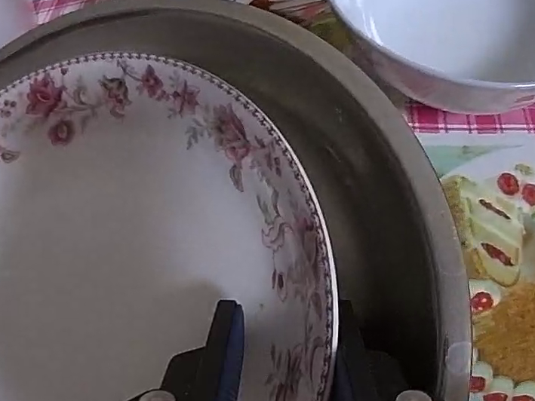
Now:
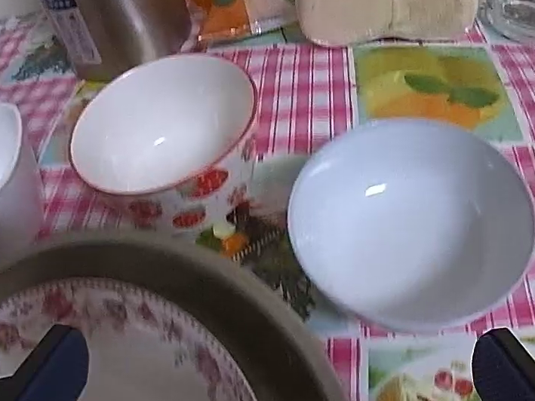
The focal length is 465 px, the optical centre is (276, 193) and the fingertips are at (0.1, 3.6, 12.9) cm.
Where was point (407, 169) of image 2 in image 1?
out of view
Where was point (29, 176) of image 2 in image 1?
[19, 0]
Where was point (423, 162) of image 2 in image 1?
out of view
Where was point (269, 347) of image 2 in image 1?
[312, 105]
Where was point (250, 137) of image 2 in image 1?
out of view
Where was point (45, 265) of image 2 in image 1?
[32, 56]
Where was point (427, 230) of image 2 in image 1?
[483, 7]
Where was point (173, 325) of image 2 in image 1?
[186, 90]
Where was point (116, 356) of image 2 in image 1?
[115, 148]
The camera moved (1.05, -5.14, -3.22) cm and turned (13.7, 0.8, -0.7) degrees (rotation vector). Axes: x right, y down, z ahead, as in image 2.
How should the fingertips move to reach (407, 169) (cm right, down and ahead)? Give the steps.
In image 1: out of view, so can't triangulate
Depth by eye ≈ 23.9 cm
Right of the camera ≈ 6.9 cm
Down from the camera ≈ -1.2 cm
Offset = (right, down, depth) − fingertips = (6.9, -1.2, 23.9) − (0.1, 3.6, 12.9) = (6.8, -4.8, 11.0) cm
Would the fingertips close on that exact spot? no
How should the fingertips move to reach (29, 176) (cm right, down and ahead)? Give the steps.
In image 1: (19, 0)
Lens distortion: too large to triangulate
Depth by eye ≈ 27.1 cm
Right of the camera ≈ -16.0 cm
Down from the camera ≈ -1.1 cm
Offset = (right, down, depth) − fingertips = (-16.0, -1.1, 27.1) − (0.1, 3.6, 12.9) = (-16.1, -4.7, 14.2) cm
Would the fingertips close on that exact spot? no
